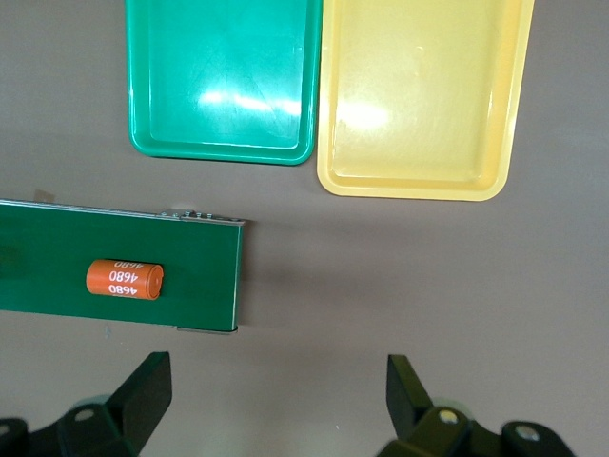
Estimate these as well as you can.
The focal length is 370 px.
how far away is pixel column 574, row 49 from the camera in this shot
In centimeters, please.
49.5 cm
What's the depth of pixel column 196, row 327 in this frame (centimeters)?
50.7 cm
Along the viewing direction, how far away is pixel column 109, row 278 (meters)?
0.465 m
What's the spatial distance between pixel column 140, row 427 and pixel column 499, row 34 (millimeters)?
586 mm
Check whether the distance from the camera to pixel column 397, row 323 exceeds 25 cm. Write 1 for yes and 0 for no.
1
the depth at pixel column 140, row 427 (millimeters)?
122 mm
